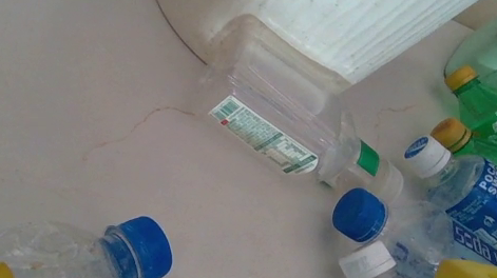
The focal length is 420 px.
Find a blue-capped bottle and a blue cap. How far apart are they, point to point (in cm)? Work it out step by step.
Blue-capped bottle: at (73, 274), depth ≈ 15.0 cm
Blue cap: at (359, 214), depth ≈ 26.2 cm
Difference in the image plane ≈ 14.3 cm
Depth difference = 26.2 - 15.0 = 11.2 cm
Distance = √(difference in the image plane² + depth difference²) = √(14.3² + 11.2²) = 18.2 cm
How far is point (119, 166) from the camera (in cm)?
24.0
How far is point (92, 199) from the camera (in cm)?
22.2
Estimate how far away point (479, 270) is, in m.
0.082
